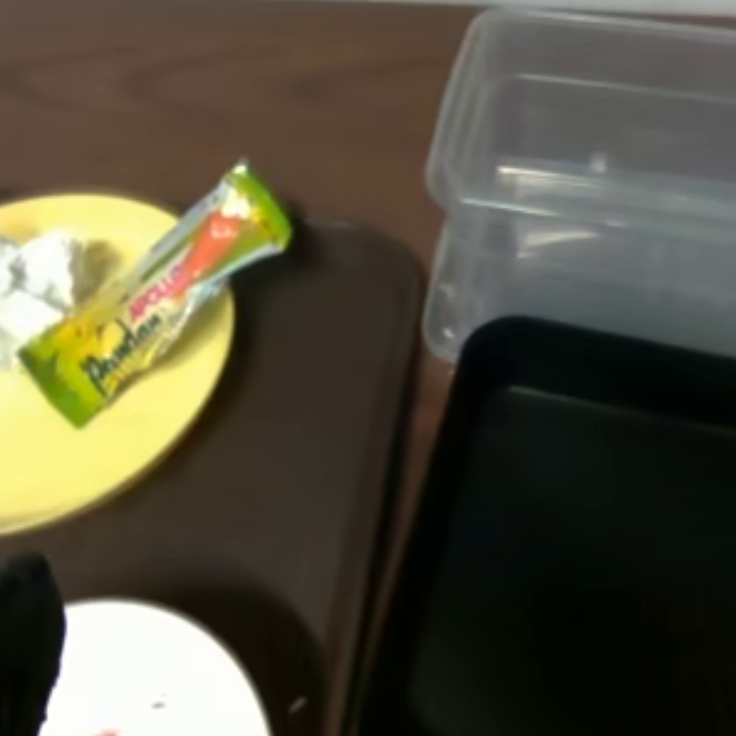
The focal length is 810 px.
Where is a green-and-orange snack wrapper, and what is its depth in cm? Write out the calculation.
Pixel: (110, 340)
Edges: (46, 393), (274, 198)
Apparent span = sqrt((274 - 46)^2 + (393 - 198)^2) = 300 px
True span ≈ 13.2 cm
Depth = focal length * true span / apparent span = 810 * 13.2 / 300 = 35.6 cm
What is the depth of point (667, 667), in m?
0.292
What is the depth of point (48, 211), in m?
0.409
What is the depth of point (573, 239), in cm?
33.6
